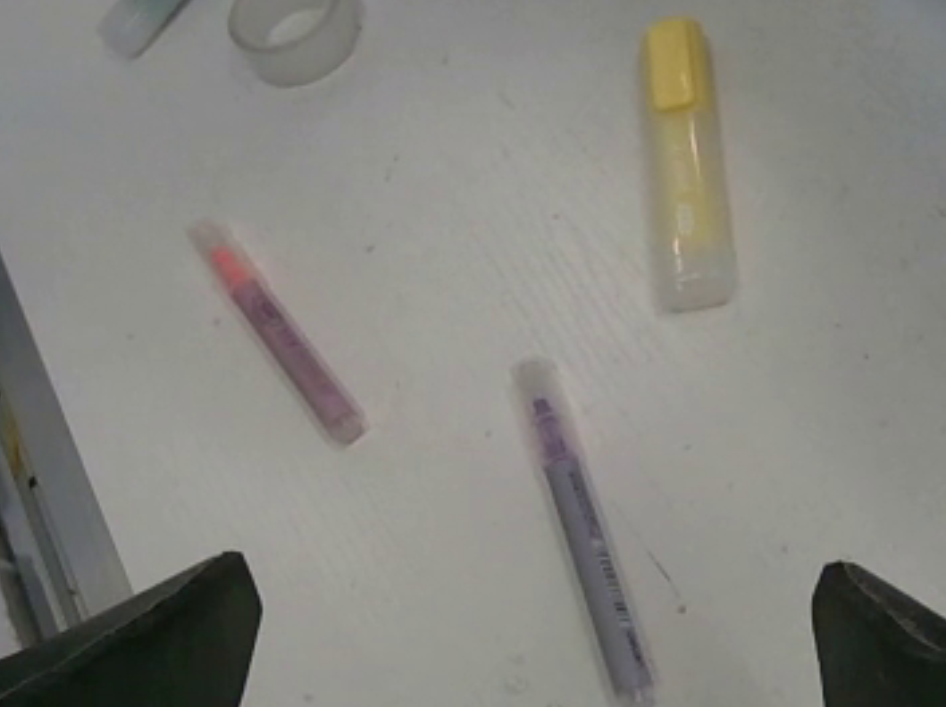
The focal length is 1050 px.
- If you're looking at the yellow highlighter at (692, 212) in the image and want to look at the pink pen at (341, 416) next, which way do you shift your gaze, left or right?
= left
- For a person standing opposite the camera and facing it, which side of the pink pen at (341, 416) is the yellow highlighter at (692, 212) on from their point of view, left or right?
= left
